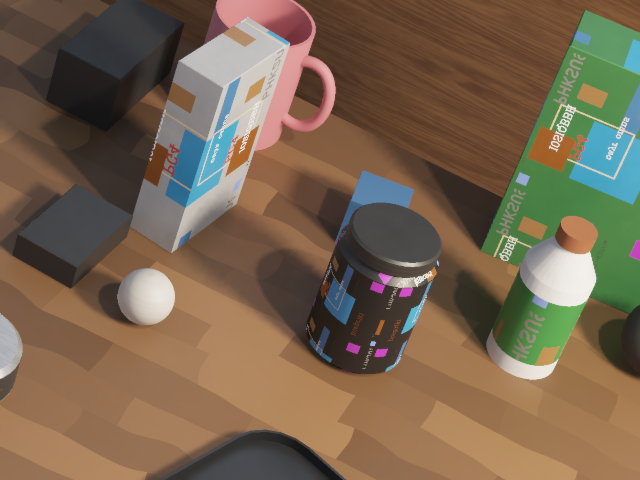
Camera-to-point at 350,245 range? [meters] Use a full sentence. Measured from the camera, the point at 350,245 is 1.55 metres away.
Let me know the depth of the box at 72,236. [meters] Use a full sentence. By my estimate, the box at 72,236 is 1.60 metres from the camera.
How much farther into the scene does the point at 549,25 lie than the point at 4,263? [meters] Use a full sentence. Subtracting the depth of the point at 4,263 from that of the point at 549,25 gives 0.51 metres.
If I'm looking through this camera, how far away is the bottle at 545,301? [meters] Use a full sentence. The bottle at 545,301 has a depth from the camera of 1.61 metres.
